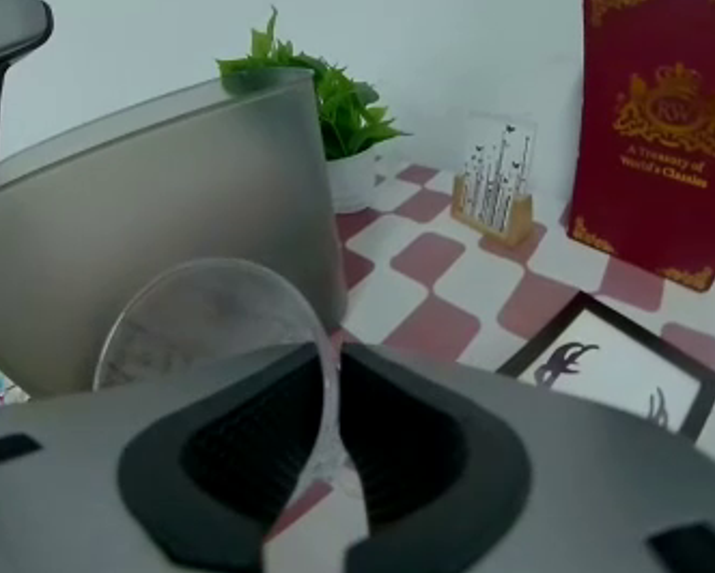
Which would the camera see as farther away: the basket located at (x=160, y=201) or the spot at pixel (x=102, y=98)?
spot at pixel (x=102, y=98)

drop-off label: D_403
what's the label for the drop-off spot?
It's D_403

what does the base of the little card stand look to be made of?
It looks like light-coloured wood.

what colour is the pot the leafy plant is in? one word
White

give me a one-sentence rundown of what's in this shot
A gripper holds a clear, rounded object over a checked tabletop with a grey bin, a potted plant, a small card stand, a red book and a dark-framed picture.

